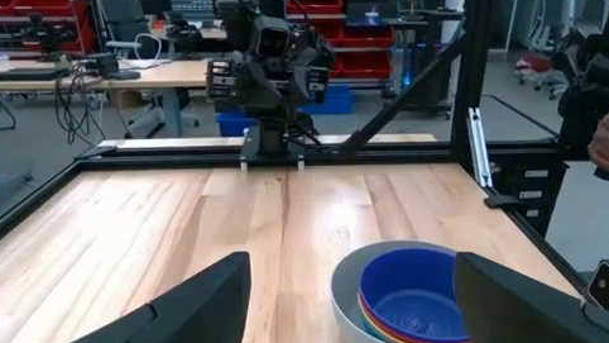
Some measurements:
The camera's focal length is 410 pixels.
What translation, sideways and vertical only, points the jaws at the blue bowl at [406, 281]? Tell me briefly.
7.8 cm to the right and 16.2 cm down.
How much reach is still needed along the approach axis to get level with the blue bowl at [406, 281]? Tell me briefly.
I'd say 26.8 cm.
